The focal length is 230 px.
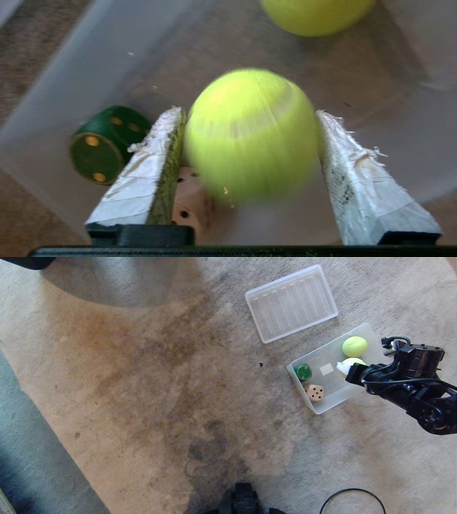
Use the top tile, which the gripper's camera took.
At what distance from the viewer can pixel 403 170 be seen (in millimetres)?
202

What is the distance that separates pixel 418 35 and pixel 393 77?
3.2 centimetres

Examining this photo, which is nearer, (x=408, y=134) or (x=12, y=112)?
(x=408, y=134)

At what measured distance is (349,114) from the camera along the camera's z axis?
19.3 centimetres

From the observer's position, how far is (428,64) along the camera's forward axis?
170 mm

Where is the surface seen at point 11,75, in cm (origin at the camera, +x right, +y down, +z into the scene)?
(-23.2, -5.9, 24.3)

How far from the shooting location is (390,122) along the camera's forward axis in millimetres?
190

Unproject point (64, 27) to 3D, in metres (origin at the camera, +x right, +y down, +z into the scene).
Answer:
(-0.157, -0.097, 0.216)

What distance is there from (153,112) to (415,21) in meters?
0.224

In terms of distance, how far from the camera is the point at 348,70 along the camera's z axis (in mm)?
183

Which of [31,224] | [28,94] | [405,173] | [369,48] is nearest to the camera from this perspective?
[369,48]

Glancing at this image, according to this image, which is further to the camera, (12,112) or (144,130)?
(12,112)

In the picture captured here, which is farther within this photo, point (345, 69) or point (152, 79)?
point (152, 79)

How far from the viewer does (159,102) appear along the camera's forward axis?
219 millimetres

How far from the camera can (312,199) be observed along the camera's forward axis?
0.736 ft

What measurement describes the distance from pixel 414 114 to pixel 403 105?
0.044 feet

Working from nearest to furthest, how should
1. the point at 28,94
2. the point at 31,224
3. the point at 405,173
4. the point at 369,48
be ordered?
the point at 369,48 → the point at 405,173 → the point at 28,94 → the point at 31,224

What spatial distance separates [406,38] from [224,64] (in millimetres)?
139

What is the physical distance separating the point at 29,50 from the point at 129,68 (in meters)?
0.110

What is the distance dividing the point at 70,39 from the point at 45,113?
0.091 metres

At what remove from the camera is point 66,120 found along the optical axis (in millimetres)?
247

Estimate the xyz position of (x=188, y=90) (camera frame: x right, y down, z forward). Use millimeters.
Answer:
(-37, -36, 210)

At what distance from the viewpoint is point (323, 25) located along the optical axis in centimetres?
13.9
